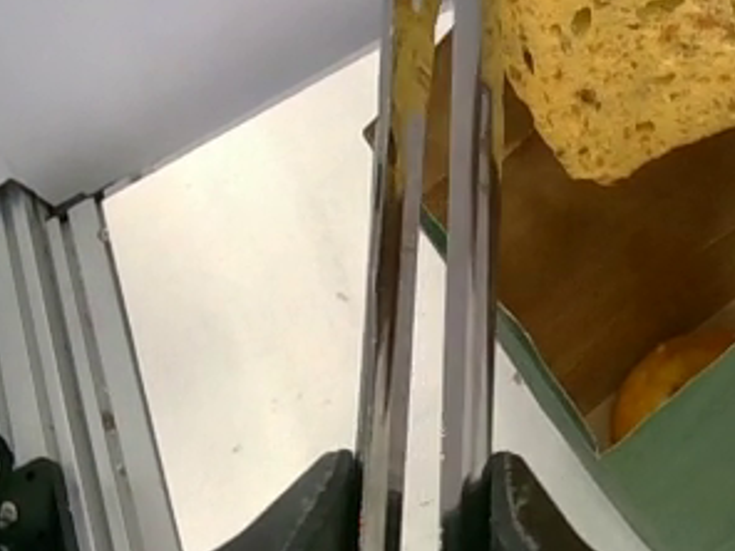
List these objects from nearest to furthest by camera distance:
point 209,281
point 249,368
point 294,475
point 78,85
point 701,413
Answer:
point 701,413, point 294,475, point 249,368, point 209,281, point 78,85

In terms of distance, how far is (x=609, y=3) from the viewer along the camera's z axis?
18.6cm

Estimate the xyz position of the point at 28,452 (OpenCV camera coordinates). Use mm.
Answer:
(-207, 110, 612)

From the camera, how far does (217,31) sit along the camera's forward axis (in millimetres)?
656

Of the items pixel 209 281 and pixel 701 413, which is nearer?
pixel 701 413

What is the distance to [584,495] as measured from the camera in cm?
46.1

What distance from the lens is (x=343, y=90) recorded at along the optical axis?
638 mm

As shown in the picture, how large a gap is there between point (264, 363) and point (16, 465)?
175 millimetres

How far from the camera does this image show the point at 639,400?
0.433 metres

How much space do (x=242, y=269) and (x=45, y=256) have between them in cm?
16.6

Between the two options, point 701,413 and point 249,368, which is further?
point 249,368

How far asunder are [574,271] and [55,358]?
1.271 feet

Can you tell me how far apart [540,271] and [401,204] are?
221 millimetres

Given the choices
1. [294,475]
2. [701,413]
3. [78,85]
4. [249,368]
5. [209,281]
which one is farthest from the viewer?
[78,85]

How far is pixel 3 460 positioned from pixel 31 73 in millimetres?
241

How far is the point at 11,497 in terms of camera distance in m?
0.582

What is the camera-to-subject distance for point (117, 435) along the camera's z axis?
0.603m

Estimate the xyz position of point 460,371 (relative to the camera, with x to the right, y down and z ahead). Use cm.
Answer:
(1.3, 1.4, 13.7)

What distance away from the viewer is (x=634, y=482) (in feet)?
0.721

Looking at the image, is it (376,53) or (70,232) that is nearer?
(376,53)

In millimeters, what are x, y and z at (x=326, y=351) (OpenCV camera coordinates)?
(-22, 44, 558)

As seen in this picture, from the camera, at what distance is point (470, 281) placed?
14.0 centimetres

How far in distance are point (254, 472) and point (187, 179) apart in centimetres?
21.4
